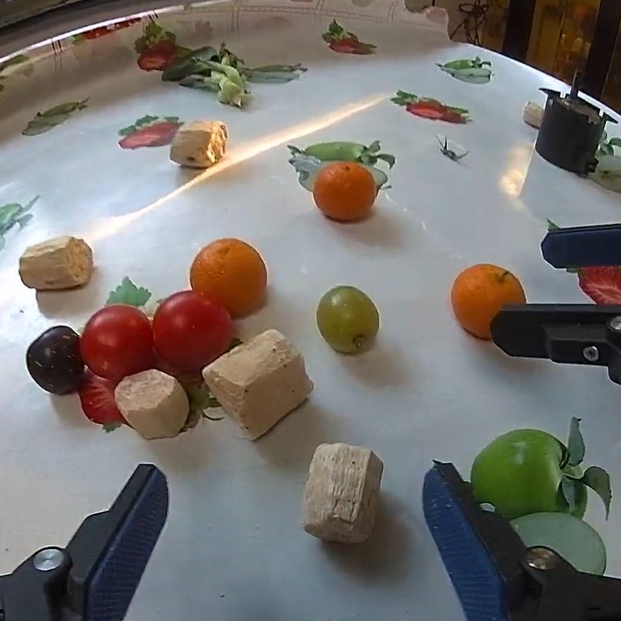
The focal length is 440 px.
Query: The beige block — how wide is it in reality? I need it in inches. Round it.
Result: 1
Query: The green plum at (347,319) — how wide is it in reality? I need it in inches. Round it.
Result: 1
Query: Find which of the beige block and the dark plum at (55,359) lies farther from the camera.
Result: dark plum
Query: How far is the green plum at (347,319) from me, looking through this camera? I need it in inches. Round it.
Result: 7
